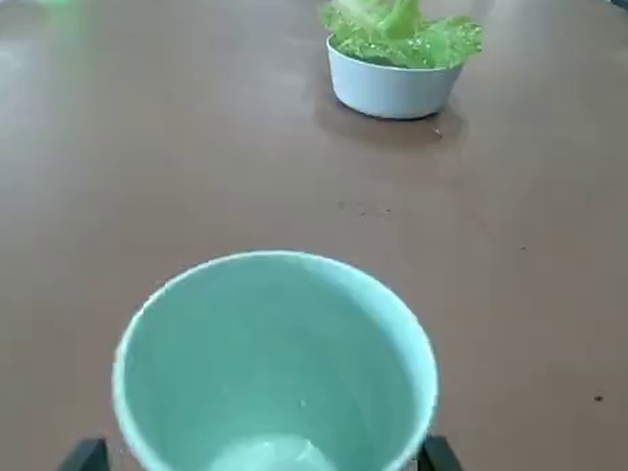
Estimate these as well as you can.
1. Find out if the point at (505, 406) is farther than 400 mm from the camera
no
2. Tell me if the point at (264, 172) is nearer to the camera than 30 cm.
no
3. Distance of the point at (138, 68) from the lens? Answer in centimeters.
51 cm
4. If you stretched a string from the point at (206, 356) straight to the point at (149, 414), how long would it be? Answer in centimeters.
3 cm
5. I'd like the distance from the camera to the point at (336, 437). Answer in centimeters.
18 cm
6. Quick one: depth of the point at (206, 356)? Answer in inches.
6 in
